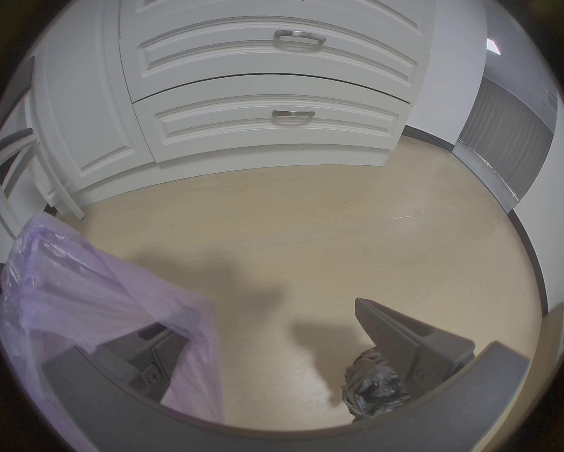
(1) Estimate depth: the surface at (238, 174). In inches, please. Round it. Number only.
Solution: 17
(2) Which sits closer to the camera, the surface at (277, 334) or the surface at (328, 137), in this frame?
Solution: surface at (277, 334)
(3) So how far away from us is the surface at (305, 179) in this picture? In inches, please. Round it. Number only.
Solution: 17
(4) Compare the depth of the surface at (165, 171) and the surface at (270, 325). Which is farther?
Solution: surface at (165, 171)
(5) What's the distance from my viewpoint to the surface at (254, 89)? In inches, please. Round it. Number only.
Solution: 11
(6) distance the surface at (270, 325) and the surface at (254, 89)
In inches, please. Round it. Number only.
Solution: 18
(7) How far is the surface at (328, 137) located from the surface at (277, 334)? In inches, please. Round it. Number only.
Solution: 19
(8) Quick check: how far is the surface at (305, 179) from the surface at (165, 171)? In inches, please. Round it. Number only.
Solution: 17
